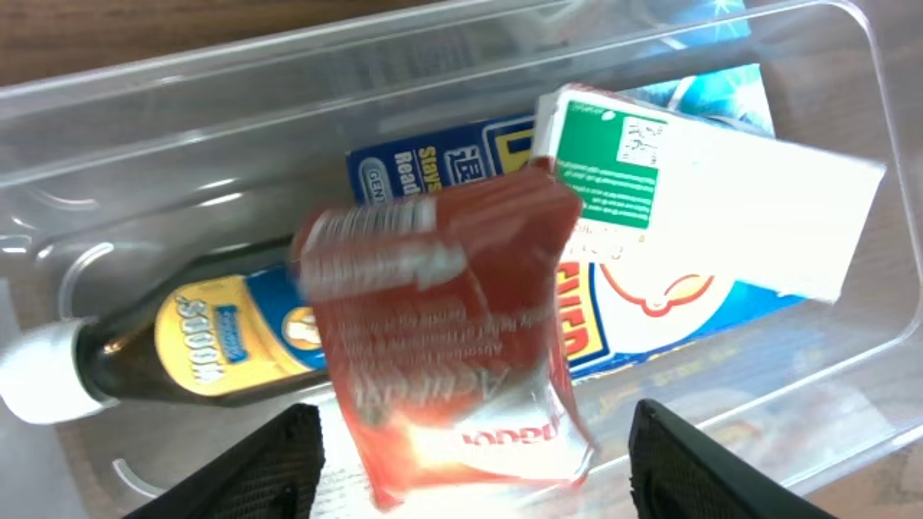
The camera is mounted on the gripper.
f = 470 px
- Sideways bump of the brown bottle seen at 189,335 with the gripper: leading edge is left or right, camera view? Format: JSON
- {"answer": "left"}
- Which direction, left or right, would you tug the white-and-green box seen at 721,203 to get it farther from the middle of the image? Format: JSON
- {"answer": "right"}
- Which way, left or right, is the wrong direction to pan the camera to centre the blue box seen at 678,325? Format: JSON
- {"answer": "left"}
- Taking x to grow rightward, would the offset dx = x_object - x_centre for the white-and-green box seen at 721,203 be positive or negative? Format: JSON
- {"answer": "positive"}
